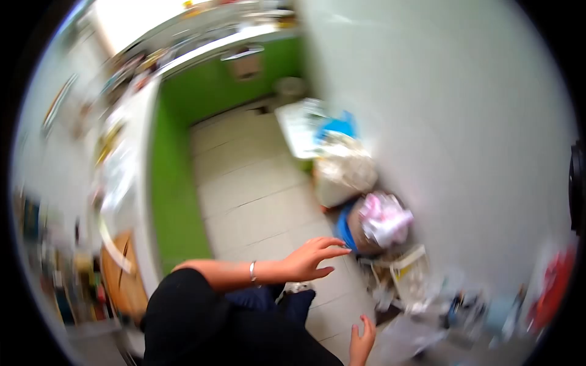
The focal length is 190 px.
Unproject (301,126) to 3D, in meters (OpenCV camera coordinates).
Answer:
(0.016, -0.395, 1.182)

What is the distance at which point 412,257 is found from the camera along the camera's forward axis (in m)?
0.693

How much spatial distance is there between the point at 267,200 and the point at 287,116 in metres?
0.639

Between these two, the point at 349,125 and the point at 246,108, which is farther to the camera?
the point at 246,108

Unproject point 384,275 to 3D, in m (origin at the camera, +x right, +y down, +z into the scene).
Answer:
(0.488, 0.502, 0.901)

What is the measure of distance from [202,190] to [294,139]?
33.04 inches

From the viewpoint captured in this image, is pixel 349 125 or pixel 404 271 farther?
pixel 349 125

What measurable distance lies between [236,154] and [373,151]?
118.2cm

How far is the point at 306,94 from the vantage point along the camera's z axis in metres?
1.392

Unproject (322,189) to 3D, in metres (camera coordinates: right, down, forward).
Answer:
(0.126, 0.010, 0.976)

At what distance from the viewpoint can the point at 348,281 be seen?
3.721ft

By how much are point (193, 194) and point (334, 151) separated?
3.750 feet

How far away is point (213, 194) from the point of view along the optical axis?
53.76 inches

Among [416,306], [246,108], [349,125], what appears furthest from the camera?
[246,108]

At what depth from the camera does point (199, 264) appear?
283mm

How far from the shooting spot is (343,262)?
3.915 ft

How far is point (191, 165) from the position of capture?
4.736 feet

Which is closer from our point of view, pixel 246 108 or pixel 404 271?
pixel 404 271

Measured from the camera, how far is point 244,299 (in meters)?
0.413

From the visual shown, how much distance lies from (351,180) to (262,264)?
615 millimetres

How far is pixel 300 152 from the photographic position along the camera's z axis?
116.2 centimetres

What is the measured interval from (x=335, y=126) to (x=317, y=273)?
0.888 m

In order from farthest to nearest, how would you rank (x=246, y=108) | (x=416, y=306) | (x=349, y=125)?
(x=246, y=108)
(x=349, y=125)
(x=416, y=306)
